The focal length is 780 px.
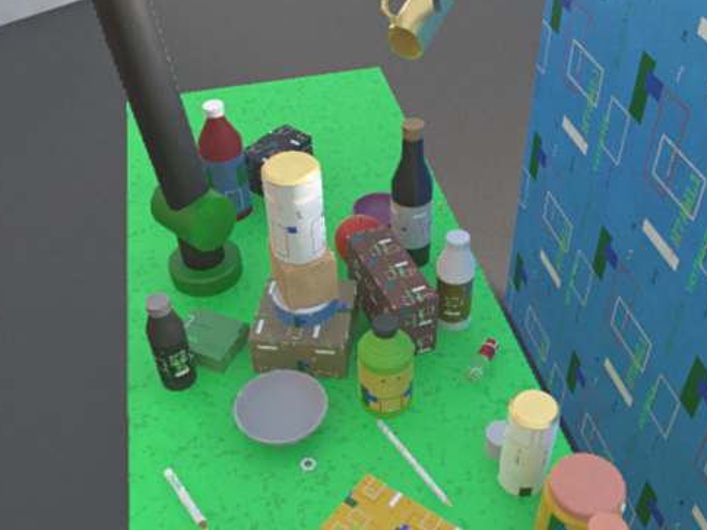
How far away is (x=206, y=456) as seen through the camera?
3.068 feet

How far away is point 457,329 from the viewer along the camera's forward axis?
3.541 feet

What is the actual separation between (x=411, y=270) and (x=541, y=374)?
1118mm

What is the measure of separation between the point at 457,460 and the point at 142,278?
1.847 feet

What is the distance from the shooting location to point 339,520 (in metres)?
0.845

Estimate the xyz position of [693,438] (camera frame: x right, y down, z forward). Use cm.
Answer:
(58.7, 30.1, 133.3)

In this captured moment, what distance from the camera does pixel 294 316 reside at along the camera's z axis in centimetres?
98.6

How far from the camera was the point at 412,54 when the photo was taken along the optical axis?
1.299m

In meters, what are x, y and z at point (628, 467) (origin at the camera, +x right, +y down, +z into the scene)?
(0.571, 0.421, 1.597)

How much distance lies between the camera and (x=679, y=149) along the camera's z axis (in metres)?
1.254

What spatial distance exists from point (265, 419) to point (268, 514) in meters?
0.133

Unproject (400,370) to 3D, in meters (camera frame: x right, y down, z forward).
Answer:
(0.056, 0.124, 0.915)

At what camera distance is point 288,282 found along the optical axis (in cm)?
94.5

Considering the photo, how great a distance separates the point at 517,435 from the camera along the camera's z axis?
31.82 inches

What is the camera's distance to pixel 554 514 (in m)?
0.761
